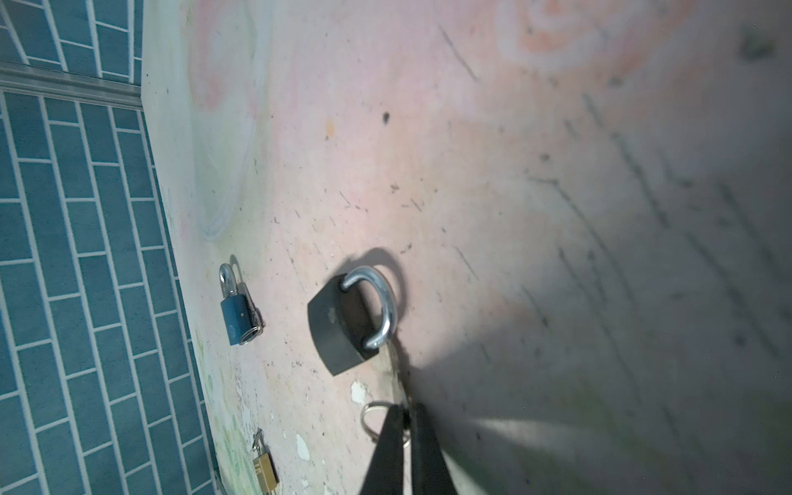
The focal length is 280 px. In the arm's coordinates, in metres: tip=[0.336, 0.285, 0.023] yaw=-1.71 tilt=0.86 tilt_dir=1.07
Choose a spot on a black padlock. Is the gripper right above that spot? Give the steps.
Black padlock: at (347, 339)
Where the gripper would land: (407, 413)
Gap right in the picture ≈ -0.021 m
Gap up in the picture ≈ 0.021 m
Picture right, in the arm's axes = (cos(yaw), sin(yaw)) = (cos(-1.71), sin(-1.71)) = (-0.139, -0.990)
Picture up, in the arm's axes = (-sin(yaw), cos(yaw)) = (0.990, -0.139)
Move = gap right * picture right + gap up * picture up = -0.021 * (-0.139, -0.990) + 0.021 * (0.990, -0.139) = (0.024, 0.018) m
Target = tip + move = (0.336, 0.285) + (0.024, 0.018) = (0.360, 0.303) m
Distance to move = sqrt(0.024^2 + 0.018^2) = 0.030 m
Lined up (within 0.02 m)? 0.030 >= 0.02, so no
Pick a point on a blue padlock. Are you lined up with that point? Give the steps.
Blue padlock: at (243, 325)
Where the gripper would land: (407, 413)
Gap right in the picture ≈ -0.171 m
Gap up in the picture ≈ -0.022 m, after correcting for the viewing angle (in raw pixels, the point is above the landing spot)
Picture right, in the arm's axes = (cos(yaw), sin(yaw)) = (cos(-1.71), sin(-1.71)) = (-0.139, -0.990)
Picture up, in the arm's axes = (-sin(yaw), cos(yaw)) = (0.990, -0.139)
Move = gap right * picture right + gap up * picture up = -0.171 * (-0.139, -0.990) + (-0.022) * (0.990, -0.139) = (0.002, 0.172) m
Target = tip + move = (0.336, 0.285) + (0.002, 0.172) = (0.338, 0.457) m
Distance to move = sqrt(0.002^2 + 0.172^2) = 0.172 m
Lined up (within 0.02 m)? 0.172 >= 0.02, so no
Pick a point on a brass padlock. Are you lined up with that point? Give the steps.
Brass padlock: at (262, 463)
Where the gripper would land: (407, 413)
Gap right in the picture ≈ -0.173 m
Gap up in the picture ≈ -0.143 m
Picture right, in the arm's axes = (cos(yaw), sin(yaw)) = (cos(-1.71), sin(-1.71)) = (-0.139, -0.990)
Picture up, in the arm's axes = (-sin(yaw), cos(yaw)) = (0.990, -0.139)
Move = gap right * picture right + gap up * picture up = -0.173 * (-0.139, -0.990) + (-0.143) * (0.990, -0.139) = (-0.118, 0.191) m
Target = tip + move = (0.336, 0.285) + (-0.118, 0.191) = (0.218, 0.476) m
Distance to move = sqrt((-0.118)^2 + 0.191^2) = 0.225 m
Lined up (within 0.02 m)? 0.225 >= 0.02, so no
